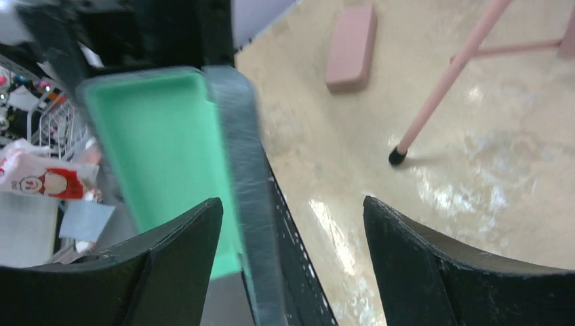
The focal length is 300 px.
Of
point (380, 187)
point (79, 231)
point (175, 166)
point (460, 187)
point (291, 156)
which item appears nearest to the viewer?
point (175, 166)

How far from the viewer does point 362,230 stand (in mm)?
398

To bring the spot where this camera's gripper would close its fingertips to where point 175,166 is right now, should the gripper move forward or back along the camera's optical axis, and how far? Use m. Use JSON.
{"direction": "forward", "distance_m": 0.033}

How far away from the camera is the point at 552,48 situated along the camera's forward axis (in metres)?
0.366

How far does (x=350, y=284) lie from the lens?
0.379m

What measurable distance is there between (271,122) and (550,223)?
427mm

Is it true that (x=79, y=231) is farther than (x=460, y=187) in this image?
Yes

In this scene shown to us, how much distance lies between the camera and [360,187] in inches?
16.64

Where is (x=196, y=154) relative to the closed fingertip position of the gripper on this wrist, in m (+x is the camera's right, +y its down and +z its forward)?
(-0.058, -0.034, 0.034)

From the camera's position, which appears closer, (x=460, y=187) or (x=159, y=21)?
(x=159, y=21)

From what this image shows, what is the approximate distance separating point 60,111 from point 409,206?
1.360m

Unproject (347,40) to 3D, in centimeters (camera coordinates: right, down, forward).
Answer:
(9.3, -21.7, 50.3)

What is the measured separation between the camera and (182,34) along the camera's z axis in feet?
0.650

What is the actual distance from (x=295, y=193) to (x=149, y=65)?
0.309m

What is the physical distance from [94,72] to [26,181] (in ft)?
2.215

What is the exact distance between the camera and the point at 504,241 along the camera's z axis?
31.7cm

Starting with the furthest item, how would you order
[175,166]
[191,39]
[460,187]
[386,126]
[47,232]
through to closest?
[47,232]
[386,126]
[460,187]
[191,39]
[175,166]

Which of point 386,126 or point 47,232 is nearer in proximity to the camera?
point 386,126

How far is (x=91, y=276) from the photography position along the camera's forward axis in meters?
0.054

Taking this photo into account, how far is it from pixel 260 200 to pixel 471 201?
312 mm

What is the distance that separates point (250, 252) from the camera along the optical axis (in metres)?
0.141

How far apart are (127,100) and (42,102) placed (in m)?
1.431

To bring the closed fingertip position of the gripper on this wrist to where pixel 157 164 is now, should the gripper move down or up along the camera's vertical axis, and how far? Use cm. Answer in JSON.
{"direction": "up", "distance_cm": 2.8}

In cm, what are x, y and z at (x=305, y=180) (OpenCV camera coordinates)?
(2.0, 2.2, 47.3)

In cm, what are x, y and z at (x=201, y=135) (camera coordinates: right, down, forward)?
(-5.6, -1.9, 17.9)

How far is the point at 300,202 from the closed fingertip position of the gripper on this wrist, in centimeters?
31.6

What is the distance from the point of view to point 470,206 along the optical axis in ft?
1.131
